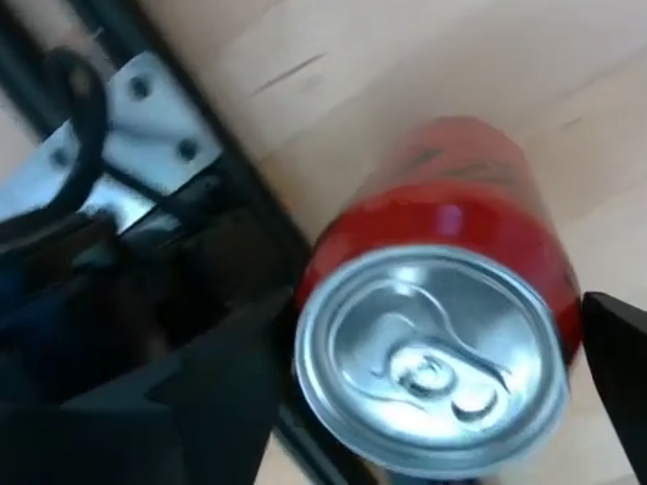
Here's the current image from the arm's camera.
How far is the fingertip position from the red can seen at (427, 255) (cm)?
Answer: 2.7
